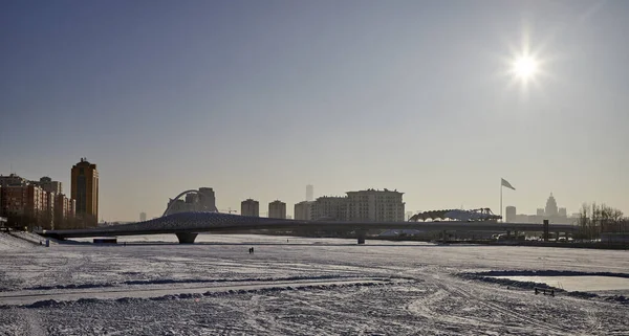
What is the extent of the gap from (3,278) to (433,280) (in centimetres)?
2507

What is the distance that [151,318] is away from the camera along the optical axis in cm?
2253

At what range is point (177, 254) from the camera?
70.7 metres

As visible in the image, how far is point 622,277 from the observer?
132 feet

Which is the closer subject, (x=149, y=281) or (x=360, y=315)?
(x=360, y=315)

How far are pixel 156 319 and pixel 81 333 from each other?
306cm

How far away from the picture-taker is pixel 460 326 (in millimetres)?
21250

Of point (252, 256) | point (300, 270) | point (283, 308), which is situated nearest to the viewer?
point (283, 308)

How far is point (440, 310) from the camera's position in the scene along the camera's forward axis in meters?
25.0

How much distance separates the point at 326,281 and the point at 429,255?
38.3 m

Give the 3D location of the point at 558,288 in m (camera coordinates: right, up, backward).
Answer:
(12.55, -6.21, -32.84)

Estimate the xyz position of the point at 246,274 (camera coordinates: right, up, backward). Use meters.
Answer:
(-4.29, -6.78, -40.47)

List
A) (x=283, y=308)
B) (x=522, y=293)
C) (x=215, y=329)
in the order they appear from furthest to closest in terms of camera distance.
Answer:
(x=522, y=293)
(x=283, y=308)
(x=215, y=329)

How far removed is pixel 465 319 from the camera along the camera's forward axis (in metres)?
22.6

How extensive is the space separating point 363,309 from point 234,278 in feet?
45.2

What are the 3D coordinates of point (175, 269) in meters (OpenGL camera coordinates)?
(-9.84, -7.20, -45.19)

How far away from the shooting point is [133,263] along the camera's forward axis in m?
52.5

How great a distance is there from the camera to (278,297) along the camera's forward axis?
1114 inches

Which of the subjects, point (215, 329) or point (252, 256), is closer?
point (215, 329)

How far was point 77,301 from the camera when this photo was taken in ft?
86.2

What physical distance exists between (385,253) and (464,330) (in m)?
58.0

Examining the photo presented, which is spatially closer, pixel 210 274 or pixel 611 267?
pixel 210 274

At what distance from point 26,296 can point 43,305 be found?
3.35 metres
